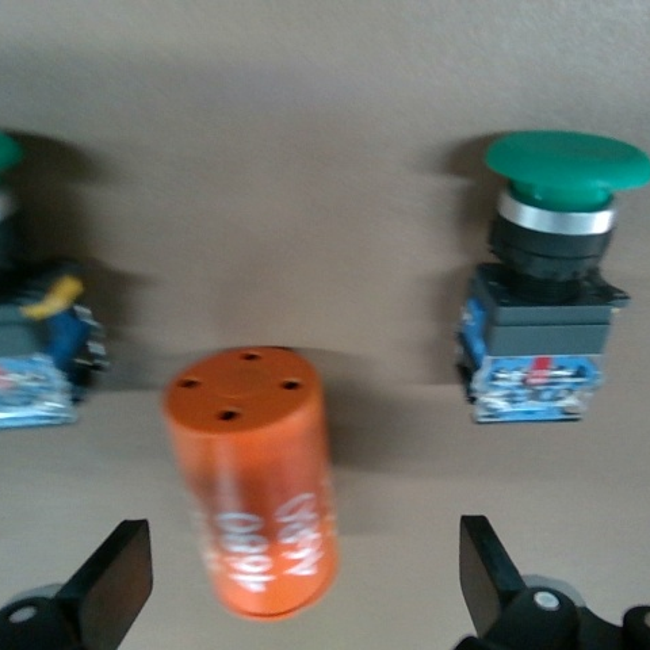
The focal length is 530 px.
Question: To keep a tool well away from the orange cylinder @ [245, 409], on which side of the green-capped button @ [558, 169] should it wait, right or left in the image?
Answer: Right.

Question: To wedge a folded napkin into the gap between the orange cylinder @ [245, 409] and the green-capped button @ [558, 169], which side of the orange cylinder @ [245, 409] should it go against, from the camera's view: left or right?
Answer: Right.

